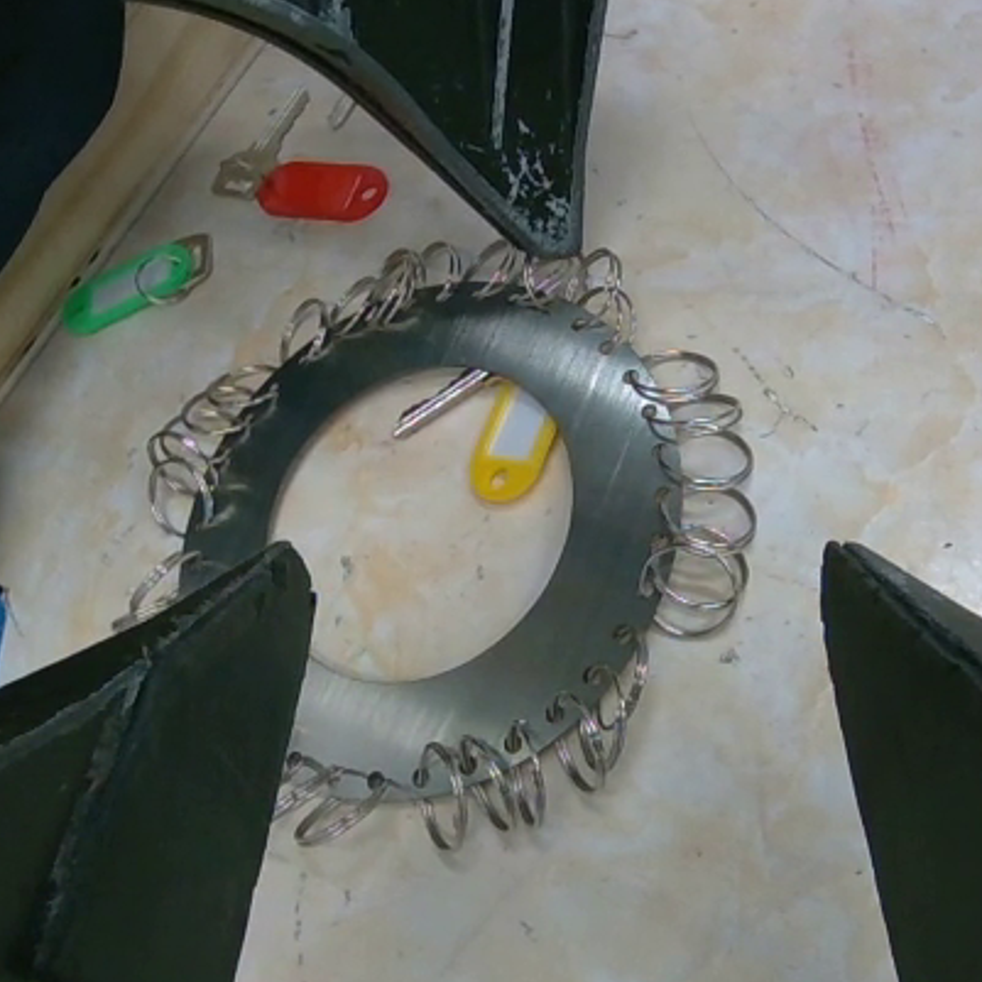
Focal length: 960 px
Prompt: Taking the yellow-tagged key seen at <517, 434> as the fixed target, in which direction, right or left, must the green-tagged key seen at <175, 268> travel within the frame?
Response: right

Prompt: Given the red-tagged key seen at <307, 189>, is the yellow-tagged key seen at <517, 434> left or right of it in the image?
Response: right

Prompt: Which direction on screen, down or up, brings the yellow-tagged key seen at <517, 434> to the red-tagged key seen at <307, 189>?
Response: up

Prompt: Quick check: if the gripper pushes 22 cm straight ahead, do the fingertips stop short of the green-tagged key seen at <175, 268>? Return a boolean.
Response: False

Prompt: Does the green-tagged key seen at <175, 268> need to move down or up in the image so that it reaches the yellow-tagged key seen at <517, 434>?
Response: down

